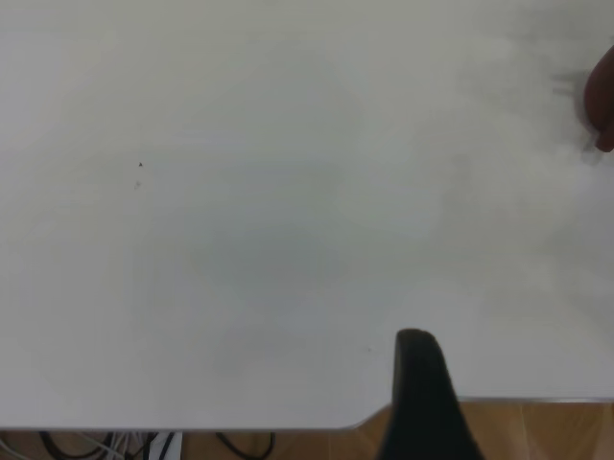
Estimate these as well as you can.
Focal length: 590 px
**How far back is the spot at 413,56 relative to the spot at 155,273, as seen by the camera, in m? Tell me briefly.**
The spot at 413,56 sits 0.111 m further back.

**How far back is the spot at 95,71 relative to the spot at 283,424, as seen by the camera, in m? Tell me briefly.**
The spot at 95,71 sits 0.142 m further back.

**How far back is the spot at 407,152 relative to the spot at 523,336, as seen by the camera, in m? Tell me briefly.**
The spot at 407,152 sits 0.077 m further back.

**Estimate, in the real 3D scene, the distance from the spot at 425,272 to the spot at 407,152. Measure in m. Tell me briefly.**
Roughly 0.124 m.

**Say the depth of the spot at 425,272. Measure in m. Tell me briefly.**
0.508 m.

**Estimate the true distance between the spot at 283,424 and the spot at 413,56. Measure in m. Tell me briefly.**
Roughly 0.391 m.

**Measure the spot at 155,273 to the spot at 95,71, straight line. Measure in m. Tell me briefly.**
Just about 0.232 m.

